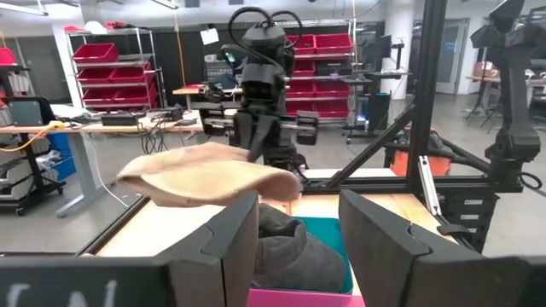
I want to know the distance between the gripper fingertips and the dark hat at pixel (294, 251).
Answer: The dark hat at pixel (294, 251) is 30.8 cm away.
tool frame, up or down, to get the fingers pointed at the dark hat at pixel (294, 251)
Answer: In the gripper's frame, the vertical direction toward the dark hat at pixel (294, 251) is down.
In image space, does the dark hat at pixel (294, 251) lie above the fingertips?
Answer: No.
